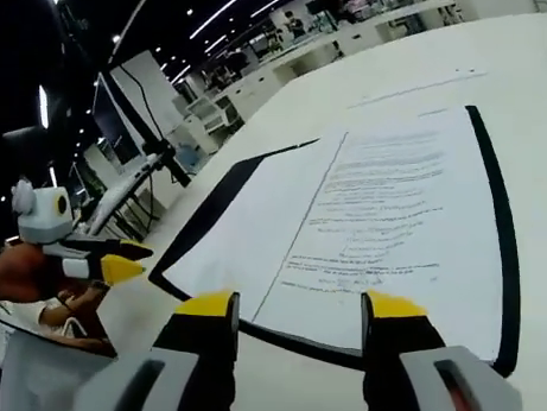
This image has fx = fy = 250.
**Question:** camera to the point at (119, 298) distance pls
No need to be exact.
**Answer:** around 0.41 meters

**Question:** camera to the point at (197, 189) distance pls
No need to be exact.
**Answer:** around 0.59 meters

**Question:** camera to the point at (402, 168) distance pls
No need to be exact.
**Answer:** around 0.23 meters

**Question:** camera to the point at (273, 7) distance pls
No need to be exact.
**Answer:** around 4.58 meters

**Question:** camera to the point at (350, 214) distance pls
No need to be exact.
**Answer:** around 0.23 meters

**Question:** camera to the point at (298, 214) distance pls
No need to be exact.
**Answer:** around 0.28 meters

